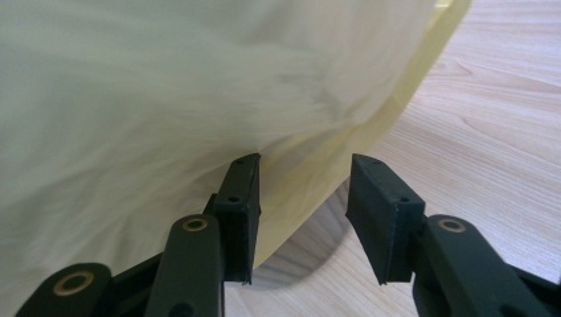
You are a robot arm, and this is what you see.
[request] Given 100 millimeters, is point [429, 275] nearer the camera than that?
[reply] yes
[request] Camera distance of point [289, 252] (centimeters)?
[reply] Around 25 centimeters.
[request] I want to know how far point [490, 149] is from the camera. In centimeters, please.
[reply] Roughly 23 centimeters.
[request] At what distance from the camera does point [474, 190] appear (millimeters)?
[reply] It's about 216 millimeters away.
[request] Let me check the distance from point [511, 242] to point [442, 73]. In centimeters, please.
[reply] Straight line: 16 centimeters.
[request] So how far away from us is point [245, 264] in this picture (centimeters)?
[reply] Point [245, 264] sits about 8 centimeters away.
